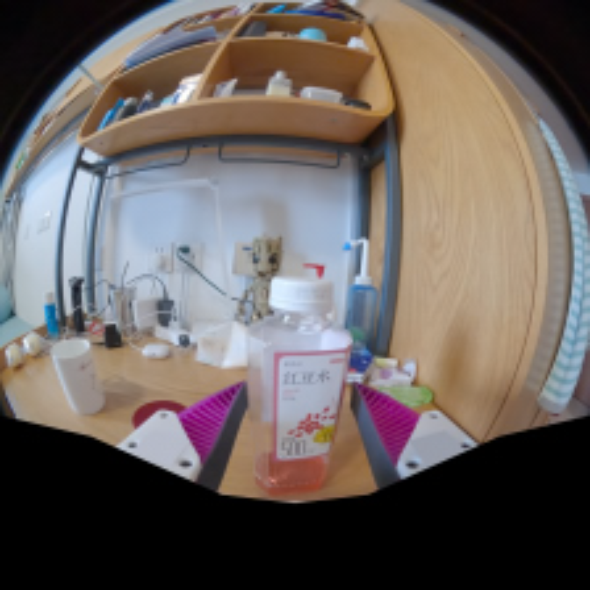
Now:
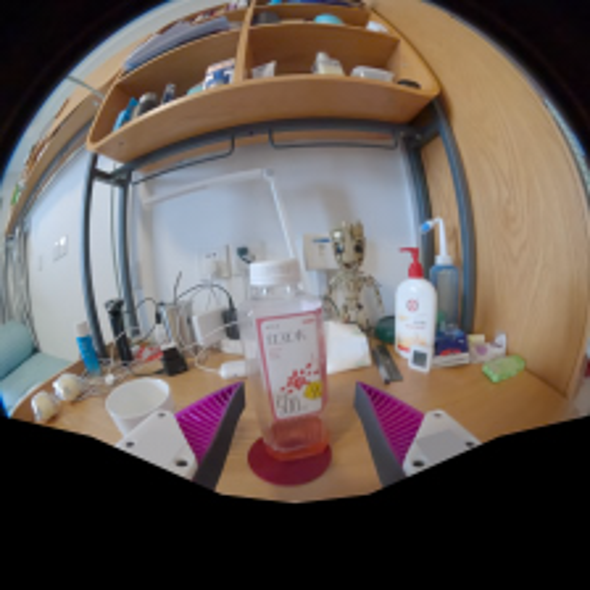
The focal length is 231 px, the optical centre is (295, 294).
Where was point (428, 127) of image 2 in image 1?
[377, 148]
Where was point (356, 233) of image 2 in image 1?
[275, 246]
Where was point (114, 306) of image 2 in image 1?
[76, 283]
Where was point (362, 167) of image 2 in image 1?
[307, 183]
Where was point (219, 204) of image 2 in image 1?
[173, 204]
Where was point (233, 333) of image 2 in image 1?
[163, 321]
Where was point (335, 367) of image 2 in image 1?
[233, 363]
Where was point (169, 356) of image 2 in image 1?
[109, 332]
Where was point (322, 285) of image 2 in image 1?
[249, 290]
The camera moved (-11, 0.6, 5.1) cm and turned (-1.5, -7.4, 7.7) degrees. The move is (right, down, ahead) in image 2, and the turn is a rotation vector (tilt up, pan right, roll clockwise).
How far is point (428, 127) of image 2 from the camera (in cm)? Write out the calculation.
Same point in image 1: (377, 148)
Lens distortion: too large to triangulate
Estimated depth ≈ 35.0 cm
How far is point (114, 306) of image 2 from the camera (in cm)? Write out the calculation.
Same point in image 1: (76, 283)
Lens distortion: too large to triangulate
Estimated depth ≈ 38.3 cm
